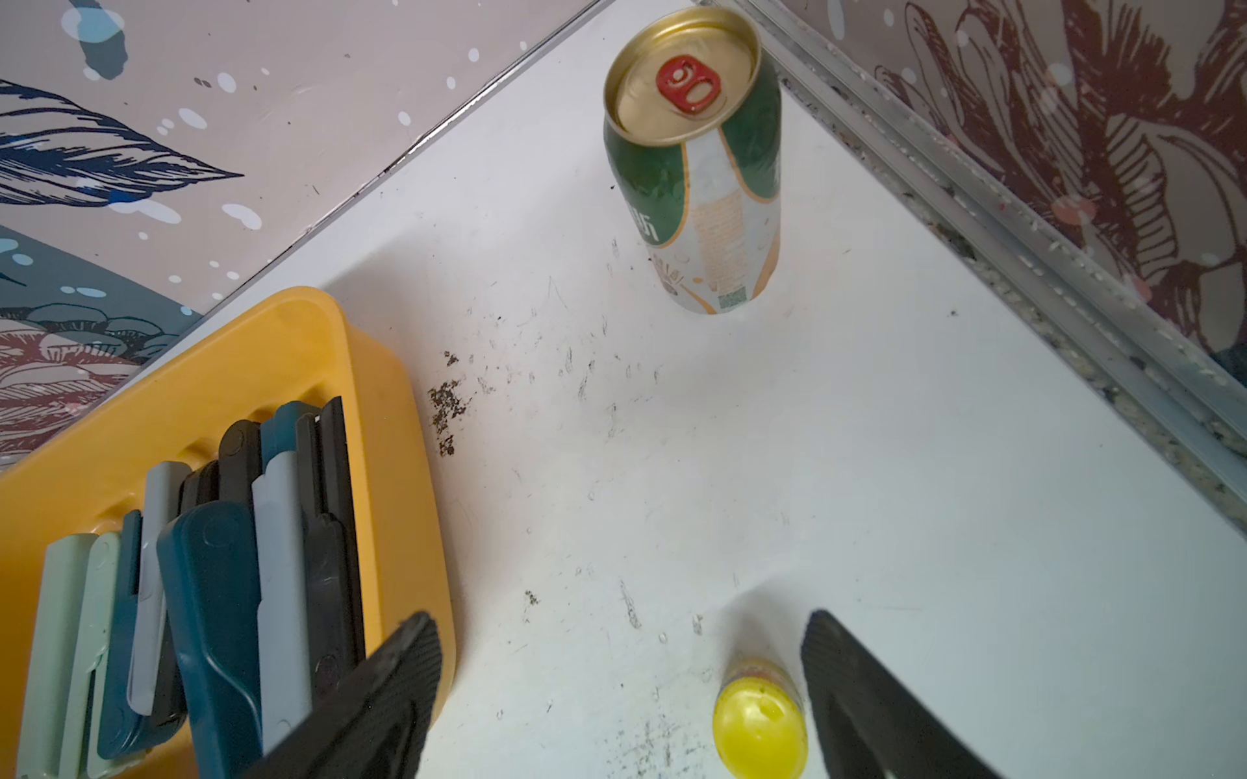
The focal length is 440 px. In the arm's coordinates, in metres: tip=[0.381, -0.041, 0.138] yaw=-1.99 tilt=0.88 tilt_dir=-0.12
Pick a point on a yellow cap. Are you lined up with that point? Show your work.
Yellow cap: at (760, 720)
Spot straight below the gripper: (712, 596)
Gap right in the image ≈ 0.020 m
Gap up in the image ≈ -0.036 m
Image right, in the arm's axes = (cos(yaw), sin(yaw)) = (cos(-1.99), sin(-1.99)) = (-0.407, -0.913)
Image up, in the arm's axes = (-sin(yaw), cos(yaw)) = (0.913, -0.407)
Move = gap right × image right + gap up × image up = 0.020 × (-0.407, -0.913) + (-0.036) × (0.913, -0.407) = (-0.041, -0.004) m
New position = tip + move = (0.381, -0.041) + (-0.041, -0.004) = (0.340, -0.045) m
Length of the move = √((-0.041)² + (-0.004)²) = 0.041 m
Lined up (within 0.02 m)? 0.041 ≥ 0.02, so no
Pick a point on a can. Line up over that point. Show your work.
Can: at (690, 134)
Spot straight below the gripper: (712, 596)
Gap right in the image ≈ 0.020 m (as if seen from straight overhead; perspective puts the point's pixel left of the landing spot)
Gap up in the image ≈ 0.133 m
Image right, in the arm's axes = (cos(yaw), sin(yaw)) = (cos(-1.99), sin(-1.99)) = (-0.407, -0.913)
Image up, in the arm's axes = (-sin(yaw), cos(yaw)) = (0.913, -0.407)
Move = gap right × image right + gap up × image up = 0.020 × (-0.407, -0.913) + 0.133 × (0.913, -0.407) = (0.113, -0.072) m
New position = tip + move = (0.381, -0.041) + (0.113, -0.072) = (0.494, -0.113) m
Length of the move = √(0.113² + (-0.072)²) = 0.134 m
Already lined up (within 0.02 m)? 0.134 ≥ 0.02, so no
